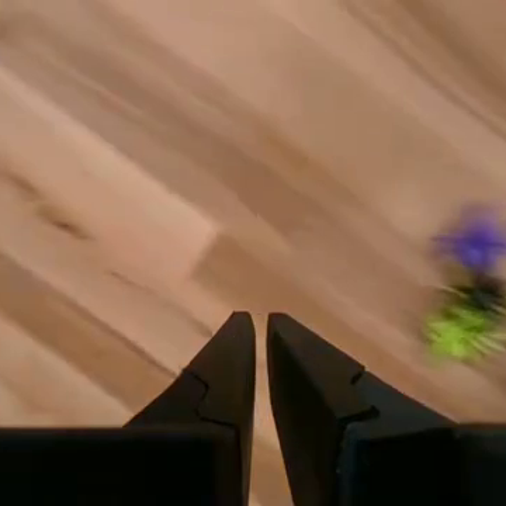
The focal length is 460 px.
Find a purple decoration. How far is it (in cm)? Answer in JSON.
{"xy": [479, 243], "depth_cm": 18.8}
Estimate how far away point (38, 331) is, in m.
0.274
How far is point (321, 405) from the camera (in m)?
0.065
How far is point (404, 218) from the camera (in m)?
0.193
